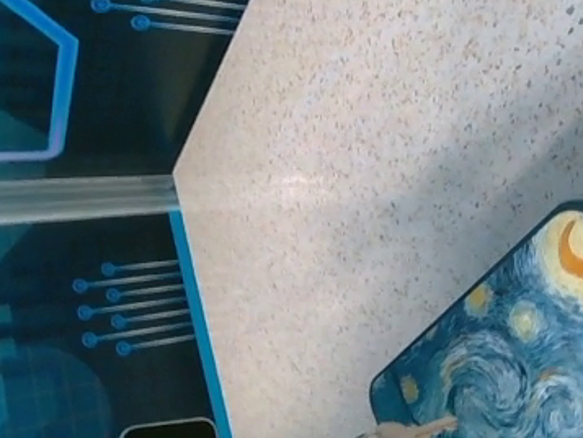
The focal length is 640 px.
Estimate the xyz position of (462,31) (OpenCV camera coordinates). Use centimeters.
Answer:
(9.5, -10.3, 35.7)

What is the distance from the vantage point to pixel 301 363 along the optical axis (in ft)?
1.86

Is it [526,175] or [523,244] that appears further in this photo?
[526,175]

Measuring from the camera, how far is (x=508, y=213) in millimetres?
333

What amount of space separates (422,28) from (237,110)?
0.982 ft

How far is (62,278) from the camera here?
83.5 cm

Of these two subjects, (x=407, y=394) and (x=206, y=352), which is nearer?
(x=407, y=394)

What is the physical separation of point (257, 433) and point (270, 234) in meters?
0.23

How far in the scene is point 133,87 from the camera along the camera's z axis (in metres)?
0.72

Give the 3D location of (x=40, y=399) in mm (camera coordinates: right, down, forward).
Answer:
(-299, 215, 763)

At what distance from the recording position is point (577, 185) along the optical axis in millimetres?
293

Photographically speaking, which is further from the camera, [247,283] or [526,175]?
[247,283]

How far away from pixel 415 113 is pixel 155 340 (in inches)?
22.15

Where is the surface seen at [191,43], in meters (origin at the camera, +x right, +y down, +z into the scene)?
(-0.101, -0.179, 0.679)

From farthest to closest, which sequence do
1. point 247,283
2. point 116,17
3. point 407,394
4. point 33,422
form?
point 33,422 > point 247,283 > point 116,17 > point 407,394

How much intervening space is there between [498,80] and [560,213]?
0.14 metres

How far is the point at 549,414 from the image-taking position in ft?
0.72

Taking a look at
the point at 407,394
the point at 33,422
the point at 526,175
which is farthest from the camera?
the point at 33,422

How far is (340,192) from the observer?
48.4 centimetres

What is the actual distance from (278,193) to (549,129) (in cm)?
30.9

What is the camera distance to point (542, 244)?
0.715 ft

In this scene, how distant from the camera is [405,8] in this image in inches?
15.81

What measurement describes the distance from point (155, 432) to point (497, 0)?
26.8cm
